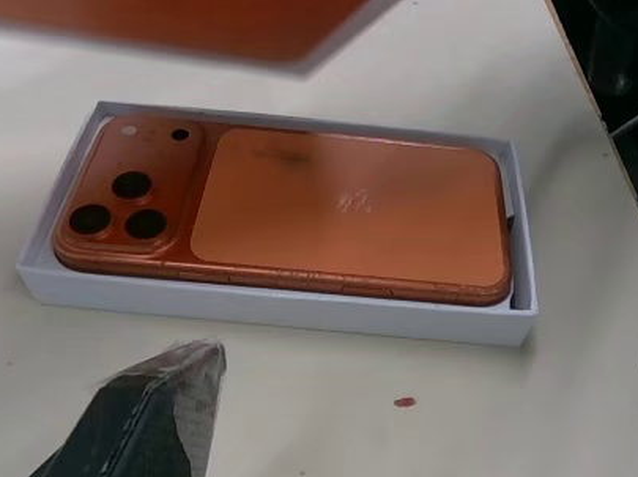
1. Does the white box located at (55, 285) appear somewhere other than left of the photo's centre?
No
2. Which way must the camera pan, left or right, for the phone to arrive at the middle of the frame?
Left
